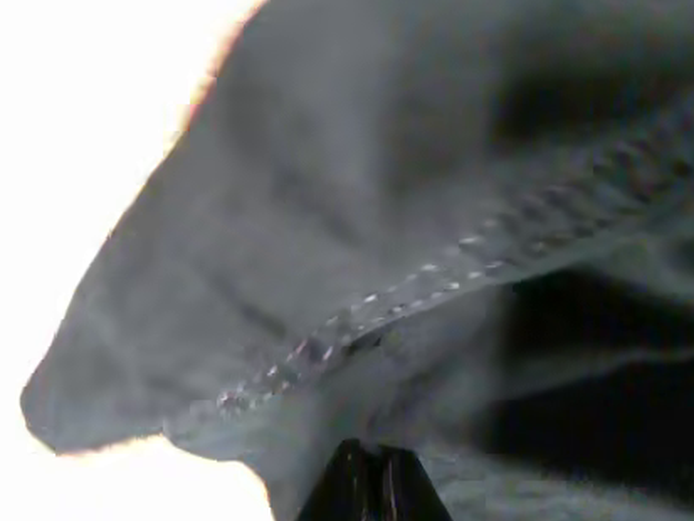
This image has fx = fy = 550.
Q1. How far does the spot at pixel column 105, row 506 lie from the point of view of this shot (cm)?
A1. It's about 17.4 centimeters away.

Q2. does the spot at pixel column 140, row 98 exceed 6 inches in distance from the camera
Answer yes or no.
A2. No

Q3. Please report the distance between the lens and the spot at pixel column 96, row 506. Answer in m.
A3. I'd say 0.175 meters.

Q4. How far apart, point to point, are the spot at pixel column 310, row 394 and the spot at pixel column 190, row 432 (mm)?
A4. Estimated: 37 millimeters.

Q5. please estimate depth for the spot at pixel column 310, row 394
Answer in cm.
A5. I'd estimate 12.8 centimeters.

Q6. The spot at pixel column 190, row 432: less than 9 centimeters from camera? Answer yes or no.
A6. No

